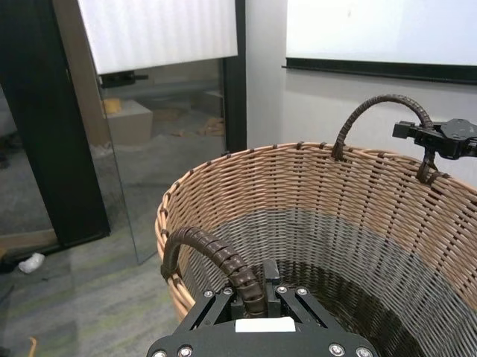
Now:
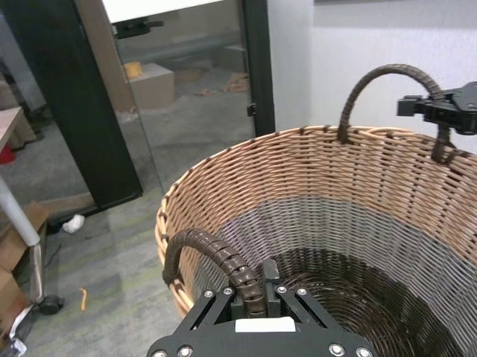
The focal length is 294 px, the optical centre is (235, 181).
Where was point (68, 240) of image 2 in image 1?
[22, 281]
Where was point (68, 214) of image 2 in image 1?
[27, 252]
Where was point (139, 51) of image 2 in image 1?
[120, 96]
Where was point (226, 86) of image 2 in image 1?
[202, 131]
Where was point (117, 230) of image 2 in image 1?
[78, 272]
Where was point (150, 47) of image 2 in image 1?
[132, 93]
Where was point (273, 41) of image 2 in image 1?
[248, 93]
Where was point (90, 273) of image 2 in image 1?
[44, 319]
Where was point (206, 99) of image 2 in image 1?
[182, 143]
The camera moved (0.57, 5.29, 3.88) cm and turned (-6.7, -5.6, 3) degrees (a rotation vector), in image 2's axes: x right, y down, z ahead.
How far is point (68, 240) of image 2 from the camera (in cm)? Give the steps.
Match in image 1: (22, 281)
Lens distortion: small
Without the rotation = (22, 281) rotated by (6.7, 5.6, -3) degrees = (73, 248)
Disparity in y = 248 - 240 = 8 px, too small to triangulate
Estimated depth: about 162.8 cm
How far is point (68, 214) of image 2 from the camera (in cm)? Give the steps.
Match in image 1: (27, 252)
Lens distortion: small
Without the rotation = (27, 252) rotated by (6.7, 5.6, -3) degrees = (74, 222)
Disparity in y = 222 - 214 = 8 px, too small to triangulate
Estimated depth: about 175.6 cm
